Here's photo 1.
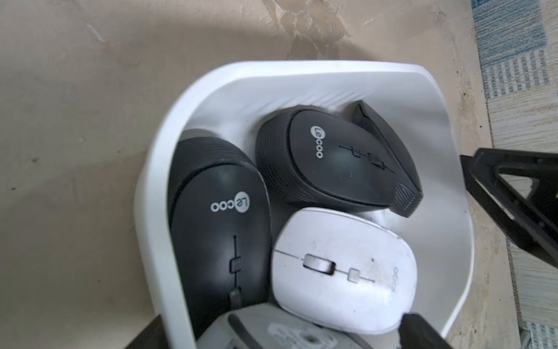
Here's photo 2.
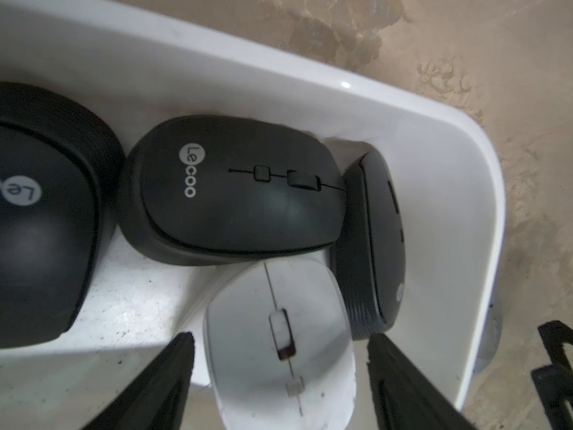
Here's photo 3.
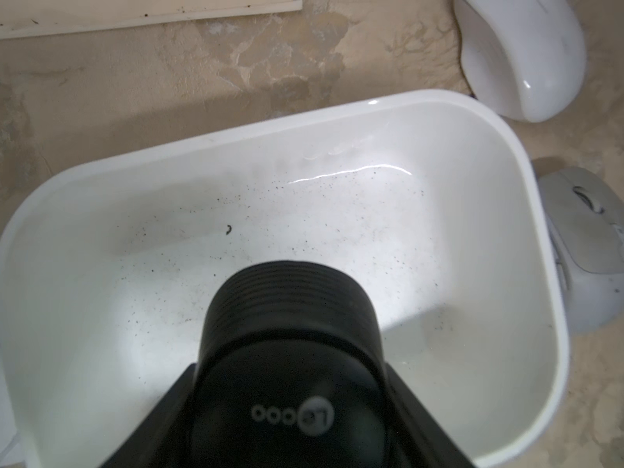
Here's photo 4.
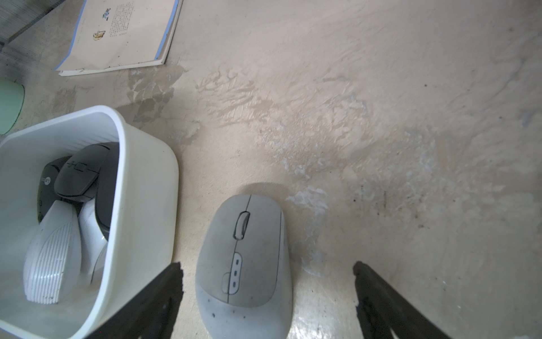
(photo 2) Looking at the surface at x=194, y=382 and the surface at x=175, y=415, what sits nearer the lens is the surface at x=175, y=415.
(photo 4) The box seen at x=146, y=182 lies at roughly 150 mm from the camera.
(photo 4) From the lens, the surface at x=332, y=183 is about 147 mm away.
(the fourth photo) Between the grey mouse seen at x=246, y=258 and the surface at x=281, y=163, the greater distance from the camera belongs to the surface at x=281, y=163.
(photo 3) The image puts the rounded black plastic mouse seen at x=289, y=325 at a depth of 68 mm.
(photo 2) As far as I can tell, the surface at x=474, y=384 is 247 mm from the camera.
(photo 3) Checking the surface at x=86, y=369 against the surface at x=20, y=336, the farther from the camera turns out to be the surface at x=86, y=369.
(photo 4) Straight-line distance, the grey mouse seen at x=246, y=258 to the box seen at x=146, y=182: 96 mm.
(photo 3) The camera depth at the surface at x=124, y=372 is 148 mm.
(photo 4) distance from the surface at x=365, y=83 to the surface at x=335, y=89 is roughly 22 mm
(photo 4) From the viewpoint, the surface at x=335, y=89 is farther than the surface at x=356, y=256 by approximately 26 mm.
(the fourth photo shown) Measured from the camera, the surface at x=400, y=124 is 137 mm away.
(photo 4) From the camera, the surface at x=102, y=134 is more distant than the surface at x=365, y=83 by 51 mm.
